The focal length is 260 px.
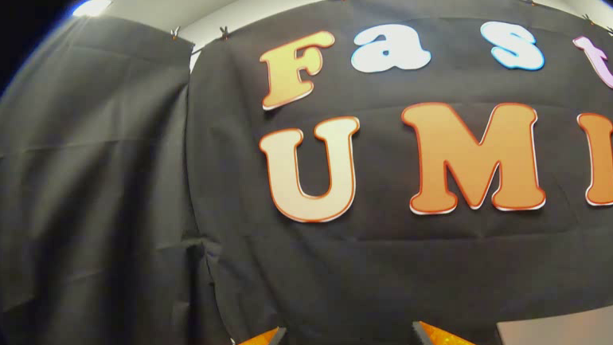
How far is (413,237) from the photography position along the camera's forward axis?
61.1 cm

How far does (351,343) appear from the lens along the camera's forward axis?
647 millimetres

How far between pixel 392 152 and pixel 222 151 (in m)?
0.575

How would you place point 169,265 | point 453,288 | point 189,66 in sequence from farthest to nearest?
point 189,66
point 169,265
point 453,288

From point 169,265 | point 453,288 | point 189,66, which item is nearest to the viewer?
point 453,288

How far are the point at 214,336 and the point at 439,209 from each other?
93.8cm

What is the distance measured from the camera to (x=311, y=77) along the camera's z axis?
0.794 meters

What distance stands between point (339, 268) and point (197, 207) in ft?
1.787

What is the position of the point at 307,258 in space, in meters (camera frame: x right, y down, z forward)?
(-0.001, 0.296, 0.737)

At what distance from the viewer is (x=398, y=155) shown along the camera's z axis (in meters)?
0.652

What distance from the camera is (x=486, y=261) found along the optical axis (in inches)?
20.24

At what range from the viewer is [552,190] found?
1.478ft

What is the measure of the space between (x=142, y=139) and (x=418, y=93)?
89.6 cm

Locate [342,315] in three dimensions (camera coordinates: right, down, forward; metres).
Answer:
(0.100, 0.504, 0.671)

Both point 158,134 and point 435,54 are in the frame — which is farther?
point 158,134

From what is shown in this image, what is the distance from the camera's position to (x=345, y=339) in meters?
0.658

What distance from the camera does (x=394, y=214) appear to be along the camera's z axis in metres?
0.640

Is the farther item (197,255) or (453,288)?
(197,255)

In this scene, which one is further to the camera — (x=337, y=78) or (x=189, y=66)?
(x=189, y=66)

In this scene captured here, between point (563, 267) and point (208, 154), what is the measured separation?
123.8cm

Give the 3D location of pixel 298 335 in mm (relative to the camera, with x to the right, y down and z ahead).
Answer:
(-55, 646, 734)

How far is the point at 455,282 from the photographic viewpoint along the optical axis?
0.543m

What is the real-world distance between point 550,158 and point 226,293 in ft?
3.802
